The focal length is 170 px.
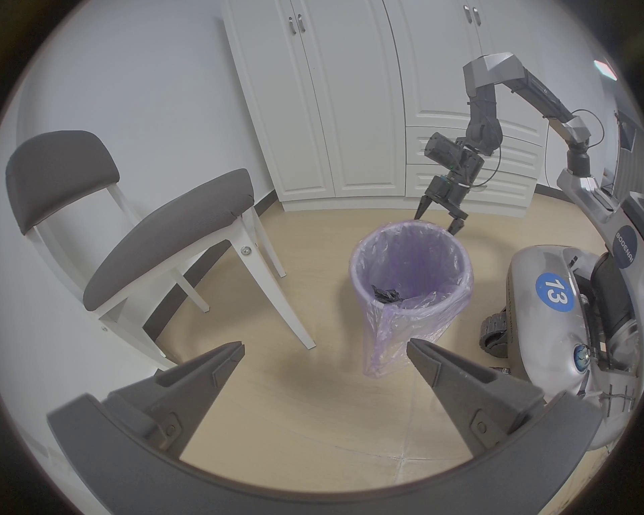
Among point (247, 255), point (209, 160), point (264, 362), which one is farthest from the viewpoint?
point (209, 160)

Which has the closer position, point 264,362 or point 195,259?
point 264,362

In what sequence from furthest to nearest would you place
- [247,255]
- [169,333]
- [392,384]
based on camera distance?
[169,333], [392,384], [247,255]

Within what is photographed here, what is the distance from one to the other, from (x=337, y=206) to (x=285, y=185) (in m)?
0.359

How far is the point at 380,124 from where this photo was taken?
0.658 m

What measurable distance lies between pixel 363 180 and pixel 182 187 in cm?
93.4

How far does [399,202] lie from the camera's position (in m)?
0.907

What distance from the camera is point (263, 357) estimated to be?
46.3cm

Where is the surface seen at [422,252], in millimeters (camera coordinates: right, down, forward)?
(257, -13, 408)

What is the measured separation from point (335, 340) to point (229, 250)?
2.687 ft

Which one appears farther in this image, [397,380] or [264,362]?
[264,362]

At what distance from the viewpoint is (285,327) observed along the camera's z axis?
53.4 centimetres

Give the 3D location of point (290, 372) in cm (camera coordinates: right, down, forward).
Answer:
(-8.6, 31.5, 42.1)

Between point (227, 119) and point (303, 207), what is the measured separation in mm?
779

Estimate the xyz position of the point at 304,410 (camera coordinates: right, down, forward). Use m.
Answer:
(-0.043, 0.376, 0.340)

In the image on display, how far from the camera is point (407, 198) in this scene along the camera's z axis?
0.874 metres

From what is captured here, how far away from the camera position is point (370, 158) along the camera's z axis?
78.6cm

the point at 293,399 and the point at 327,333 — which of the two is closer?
the point at 293,399

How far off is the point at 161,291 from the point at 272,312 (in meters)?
0.564

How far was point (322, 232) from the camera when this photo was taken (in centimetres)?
90.4

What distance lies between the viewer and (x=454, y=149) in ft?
0.847

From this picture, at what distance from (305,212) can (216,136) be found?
0.735 m

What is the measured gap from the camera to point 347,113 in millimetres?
665
